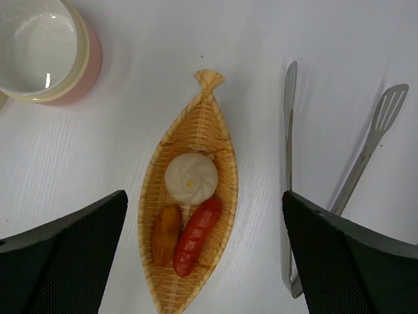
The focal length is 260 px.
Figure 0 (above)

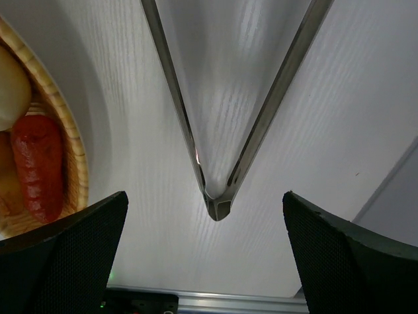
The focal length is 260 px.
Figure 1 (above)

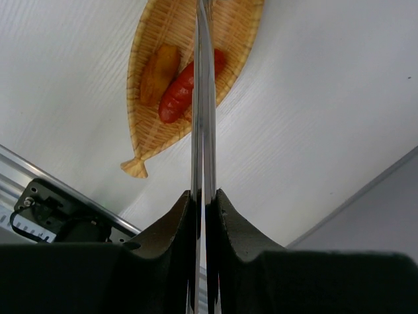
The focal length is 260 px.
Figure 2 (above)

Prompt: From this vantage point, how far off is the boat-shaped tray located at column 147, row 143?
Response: roughly 29.5 cm

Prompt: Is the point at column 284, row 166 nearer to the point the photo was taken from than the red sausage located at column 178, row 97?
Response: nope

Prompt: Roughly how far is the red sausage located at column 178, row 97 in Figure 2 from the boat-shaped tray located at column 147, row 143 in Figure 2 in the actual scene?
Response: roughly 6.5 cm

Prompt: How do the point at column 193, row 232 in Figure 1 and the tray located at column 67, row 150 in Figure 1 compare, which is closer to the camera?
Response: the tray located at column 67, row 150 in Figure 1

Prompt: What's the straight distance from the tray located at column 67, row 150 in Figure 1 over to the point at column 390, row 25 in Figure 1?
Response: roughly 21.4 cm

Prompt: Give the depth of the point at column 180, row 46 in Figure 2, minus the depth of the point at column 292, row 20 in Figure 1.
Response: 12.8 cm

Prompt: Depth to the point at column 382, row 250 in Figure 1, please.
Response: roughly 6.8 cm

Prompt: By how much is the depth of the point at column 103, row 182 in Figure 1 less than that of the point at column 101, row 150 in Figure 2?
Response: 11.4 cm

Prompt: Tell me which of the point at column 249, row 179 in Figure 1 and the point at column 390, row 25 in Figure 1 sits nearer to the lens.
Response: the point at column 390, row 25 in Figure 1

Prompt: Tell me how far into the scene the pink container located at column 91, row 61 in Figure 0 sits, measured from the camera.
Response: roughly 27.9 cm

